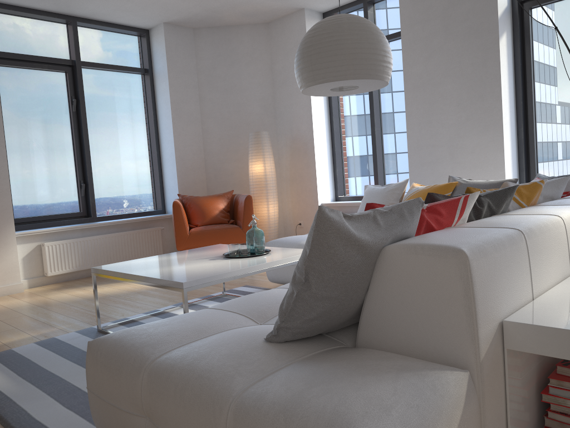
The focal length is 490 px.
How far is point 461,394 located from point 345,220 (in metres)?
0.53

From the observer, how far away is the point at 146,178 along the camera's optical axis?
21.4 feet

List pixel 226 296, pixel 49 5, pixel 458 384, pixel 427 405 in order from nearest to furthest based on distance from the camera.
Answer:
pixel 427 405 < pixel 458 384 < pixel 226 296 < pixel 49 5

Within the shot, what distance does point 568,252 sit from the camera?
1.84m

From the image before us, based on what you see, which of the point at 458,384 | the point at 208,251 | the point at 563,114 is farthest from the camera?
the point at 563,114

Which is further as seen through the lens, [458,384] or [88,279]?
[88,279]

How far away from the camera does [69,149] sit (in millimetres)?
5806

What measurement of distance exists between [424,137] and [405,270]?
3971mm

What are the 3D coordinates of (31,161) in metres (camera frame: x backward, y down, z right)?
(-5.50, -0.58, -2.83)

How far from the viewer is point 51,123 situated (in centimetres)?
566

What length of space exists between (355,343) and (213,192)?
5221 millimetres

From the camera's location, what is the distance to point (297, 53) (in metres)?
2.96

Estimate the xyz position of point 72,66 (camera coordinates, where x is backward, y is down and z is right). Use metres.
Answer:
(-5.81, -1.73, -2.50)

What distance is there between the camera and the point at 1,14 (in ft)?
17.4

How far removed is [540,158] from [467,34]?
1380 mm

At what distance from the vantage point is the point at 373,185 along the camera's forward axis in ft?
14.8

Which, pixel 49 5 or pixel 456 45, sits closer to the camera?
pixel 456 45

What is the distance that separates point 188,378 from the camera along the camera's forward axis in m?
1.37

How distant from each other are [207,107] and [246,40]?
1.03 meters

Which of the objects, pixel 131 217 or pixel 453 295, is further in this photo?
pixel 131 217

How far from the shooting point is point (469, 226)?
1.70m

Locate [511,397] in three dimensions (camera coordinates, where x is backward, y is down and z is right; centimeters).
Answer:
(-139, 52, 64)

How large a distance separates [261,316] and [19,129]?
4698mm
